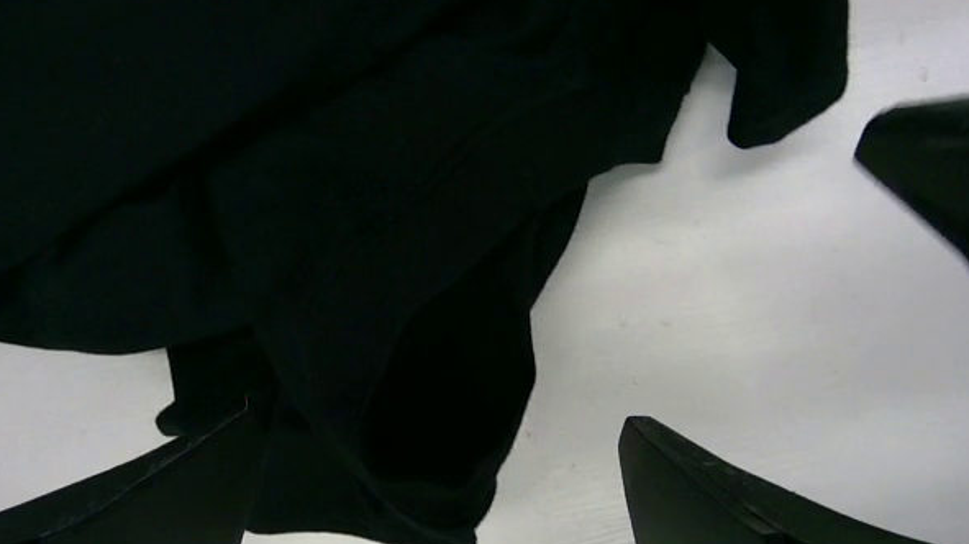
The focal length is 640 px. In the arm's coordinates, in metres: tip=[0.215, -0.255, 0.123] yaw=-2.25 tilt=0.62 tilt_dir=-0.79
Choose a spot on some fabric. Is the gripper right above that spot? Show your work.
Fabric: at (297, 171)
Going straight down, the gripper lands at: (430, 368)
Gap right in the image ≈ -0.041 m
Gap up in the image ≈ 0.057 m
Image right, in the arm's axes = (cos(yaw), sin(yaw)) = (cos(-2.25), sin(-2.25)) = (-0.628, -0.778)
Image up, in the arm's axes = (-sin(yaw), cos(yaw)) = (0.778, -0.628)
Move = gap right × image right + gap up × image up = -0.041 × (-0.628, -0.778) + 0.057 × (0.778, -0.628) = (0.070, -0.004) m
New position = tip + move = (0.215, -0.255) + (0.070, -0.004) = (0.285, -0.259) m
Length of the move = √(0.070² + (-0.004)²) = 0.070 m
Lined up (within 0.02 m)? 0.070 ≥ 0.02, so no
